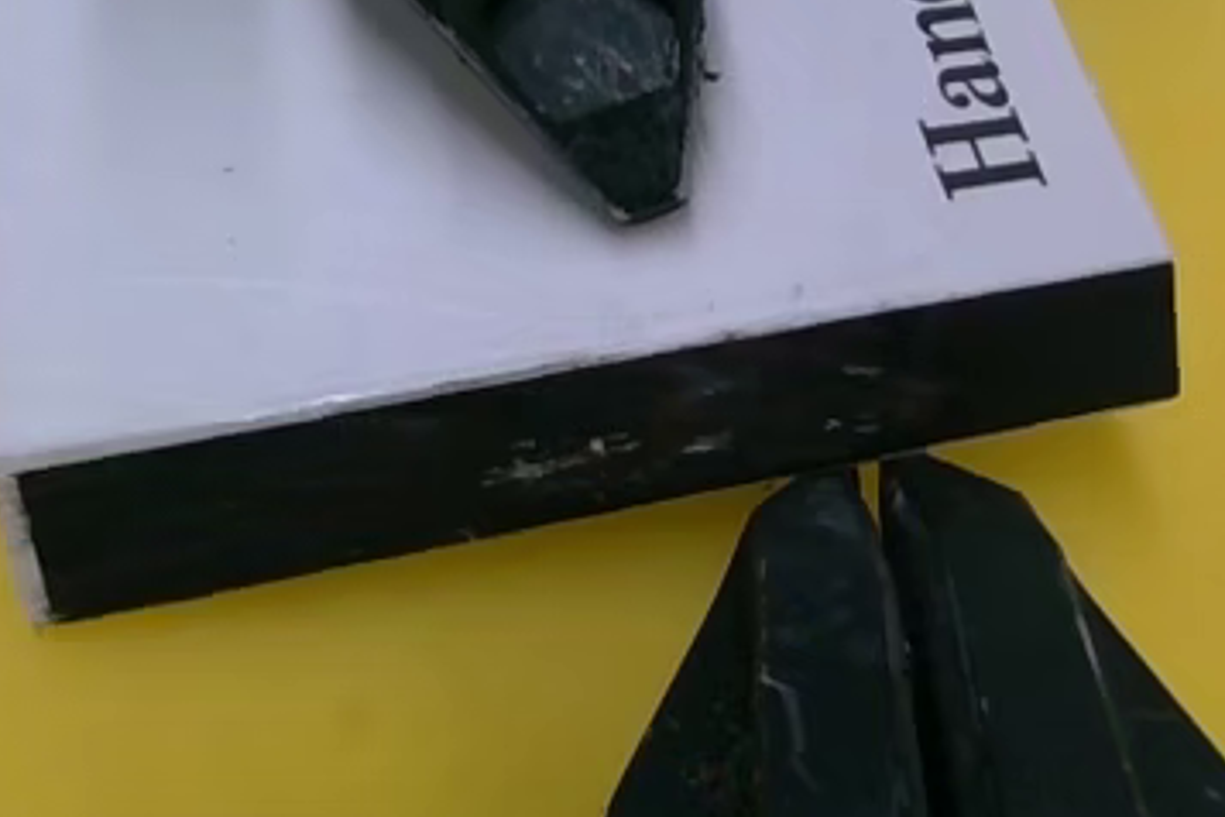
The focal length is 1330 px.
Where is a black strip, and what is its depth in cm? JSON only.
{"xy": [595, 451], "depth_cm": 9.3}
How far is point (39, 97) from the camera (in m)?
0.09
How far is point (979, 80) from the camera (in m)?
0.11
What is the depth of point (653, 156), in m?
0.10
